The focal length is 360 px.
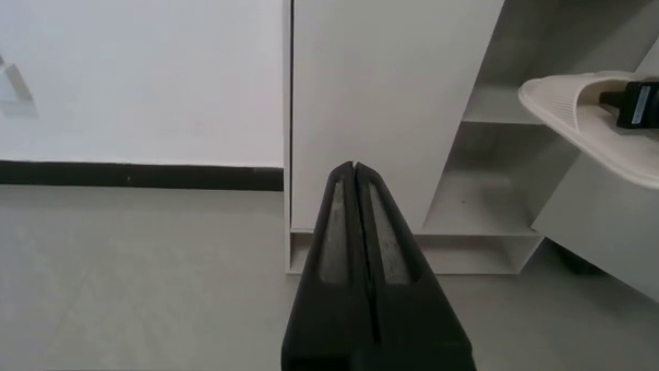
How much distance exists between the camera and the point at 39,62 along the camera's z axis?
0.512 metres

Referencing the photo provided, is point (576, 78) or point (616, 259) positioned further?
point (616, 259)

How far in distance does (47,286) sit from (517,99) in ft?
2.348

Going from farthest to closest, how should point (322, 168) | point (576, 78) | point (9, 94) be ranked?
1. point (9, 94)
2. point (322, 168)
3. point (576, 78)

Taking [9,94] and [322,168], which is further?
[9,94]

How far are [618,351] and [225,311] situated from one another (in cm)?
58.7

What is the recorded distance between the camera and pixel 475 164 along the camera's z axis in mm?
614

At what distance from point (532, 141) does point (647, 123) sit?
0.973ft

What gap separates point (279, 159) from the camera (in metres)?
0.637

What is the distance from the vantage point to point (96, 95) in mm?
546

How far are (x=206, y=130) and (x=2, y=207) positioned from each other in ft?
1.259

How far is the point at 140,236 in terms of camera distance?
58.5cm

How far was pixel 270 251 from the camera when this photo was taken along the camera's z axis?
588 mm

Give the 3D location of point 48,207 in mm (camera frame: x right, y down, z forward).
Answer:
(-490, 39, 609)

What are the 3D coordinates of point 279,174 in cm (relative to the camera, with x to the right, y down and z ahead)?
(-9.2, -2.2, 65.4)

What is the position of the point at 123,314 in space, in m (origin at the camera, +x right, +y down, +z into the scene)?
(-0.293, 0.184, 0.498)

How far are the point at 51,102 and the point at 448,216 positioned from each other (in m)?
0.638

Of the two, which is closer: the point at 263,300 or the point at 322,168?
the point at 322,168

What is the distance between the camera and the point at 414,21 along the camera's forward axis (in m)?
0.311

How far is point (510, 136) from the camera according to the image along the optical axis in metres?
0.597

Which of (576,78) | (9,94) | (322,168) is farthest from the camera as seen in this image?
(9,94)

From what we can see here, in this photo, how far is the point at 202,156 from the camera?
623 millimetres

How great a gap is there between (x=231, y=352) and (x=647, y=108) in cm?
50.5
